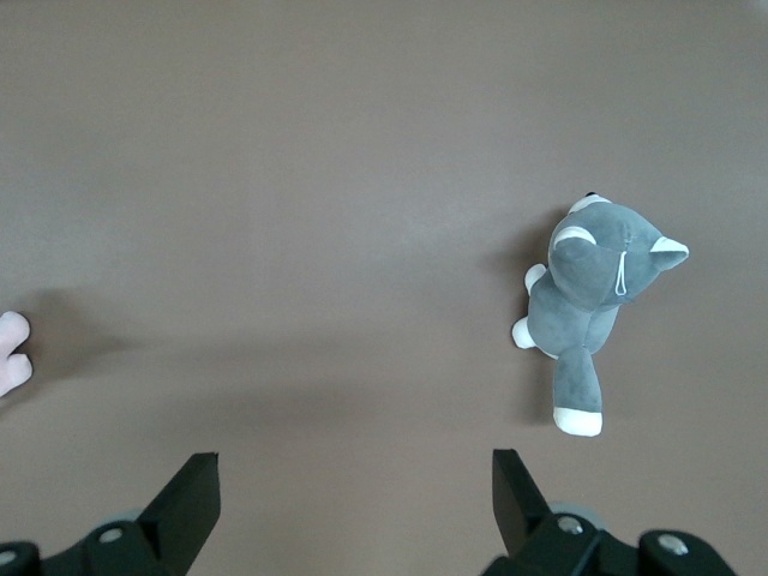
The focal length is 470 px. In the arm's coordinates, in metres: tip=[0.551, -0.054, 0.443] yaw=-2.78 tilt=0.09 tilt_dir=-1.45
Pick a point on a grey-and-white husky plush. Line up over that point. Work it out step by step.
Grey-and-white husky plush: at (609, 252)
Spot straight below the gripper: (368, 325)
Error right in the image ≈ 0.248 m
Error up in the image ≈ 0.086 m
Image right, in the arm's axes = (cos(yaw), sin(yaw)) = (cos(-2.78), sin(-2.78)) = (-0.935, -0.354)
Image up, in the arm's axes = (-sin(yaw), cos(yaw)) = (0.354, -0.935)
Move = error right × image right + error up × image up = 0.248 × (-0.935, -0.354) + 0.086 × (0.354, -0.935) = (-0.201, -0.168) m
New position = tip + move = (0.551, -0.054) + (-0.201, -0.168) = (0.350, -0.222) m
Distance to move = √((-0.201)² + (-0.168)²) = 0.262 m
Lined up to begin with (within 0.02 m)? 0.262 ≥ 0.02, so no
